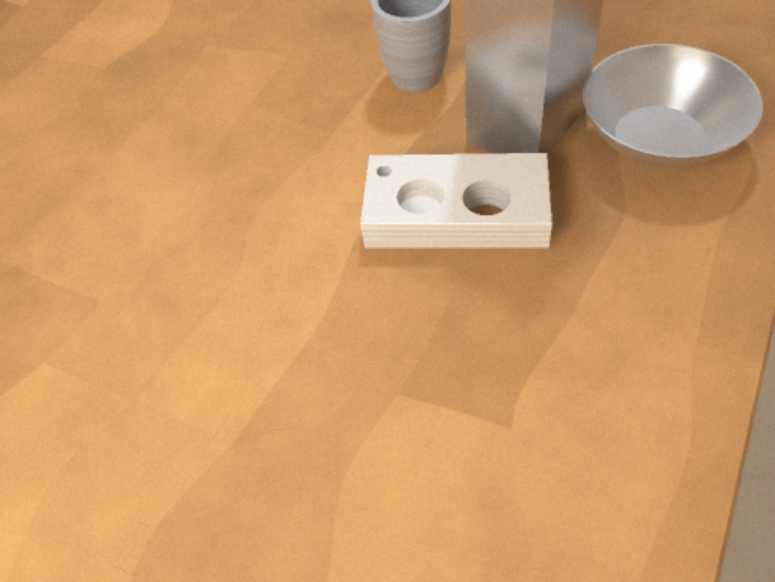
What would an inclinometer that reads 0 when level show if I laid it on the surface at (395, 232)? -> 90 deg
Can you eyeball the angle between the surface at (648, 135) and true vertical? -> 90 deg
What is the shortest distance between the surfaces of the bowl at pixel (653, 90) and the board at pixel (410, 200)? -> 28 millimetres
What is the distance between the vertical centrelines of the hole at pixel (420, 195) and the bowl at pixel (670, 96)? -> 144 millimetres
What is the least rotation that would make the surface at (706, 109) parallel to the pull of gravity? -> 44 deg
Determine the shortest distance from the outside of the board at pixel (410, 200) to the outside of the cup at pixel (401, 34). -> 69 millimetres
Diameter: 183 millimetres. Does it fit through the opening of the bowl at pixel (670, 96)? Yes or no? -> no
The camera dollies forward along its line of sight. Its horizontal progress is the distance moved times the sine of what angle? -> 36 deg
